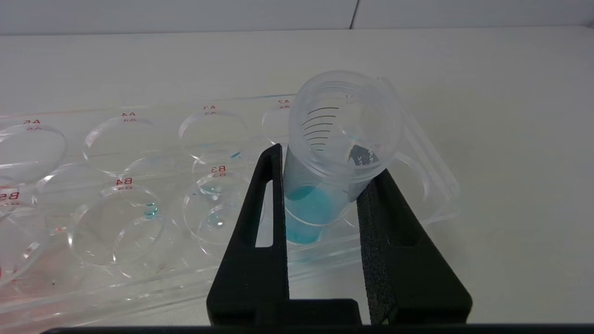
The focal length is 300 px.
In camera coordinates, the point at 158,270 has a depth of 16.9 cm.
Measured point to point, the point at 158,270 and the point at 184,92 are 15.2 cm apart.
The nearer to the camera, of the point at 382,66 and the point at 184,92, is the point at 184,92.
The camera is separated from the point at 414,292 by 6.6 cm.
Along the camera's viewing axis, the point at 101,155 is 20.8 cm out.
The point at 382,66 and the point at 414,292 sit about 29.5 cm from each other.
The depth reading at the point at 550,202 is 24.1 cm.
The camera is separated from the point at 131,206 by 18.7 cm.
